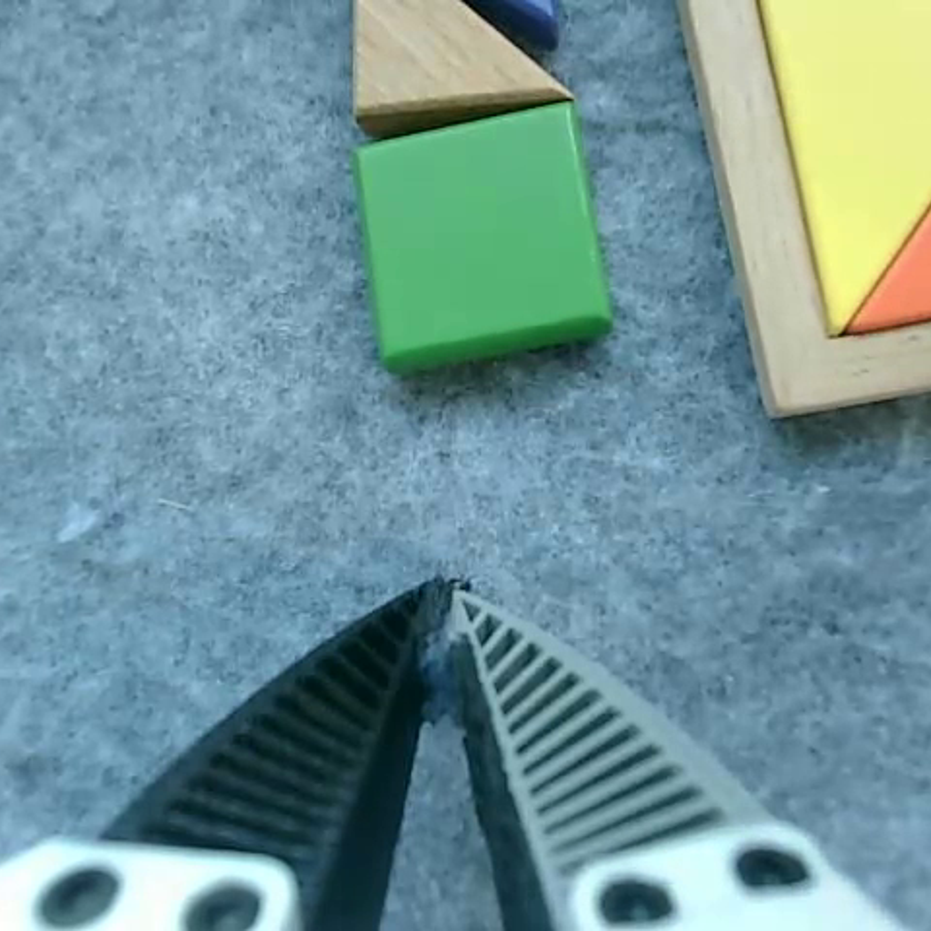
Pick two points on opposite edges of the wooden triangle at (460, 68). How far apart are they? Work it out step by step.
Physical span ≈ 2.9 cm
Endpoints: (353, 68), (544, 68)
Span in pixels = 544 − 353 = 191 px
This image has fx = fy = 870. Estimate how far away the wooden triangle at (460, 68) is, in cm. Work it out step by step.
Distance from the camera = focal length × physical span / span in pixels = 870 × 2.9 / 191 = 13.2 cm
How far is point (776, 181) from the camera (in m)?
0.12
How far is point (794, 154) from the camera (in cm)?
12.3
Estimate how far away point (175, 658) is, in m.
0.14
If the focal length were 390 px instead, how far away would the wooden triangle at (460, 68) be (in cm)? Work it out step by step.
Distance from the camera = focal length × physical span / span in pixels = 390 × 2.9 / 191 = 5.9 cm
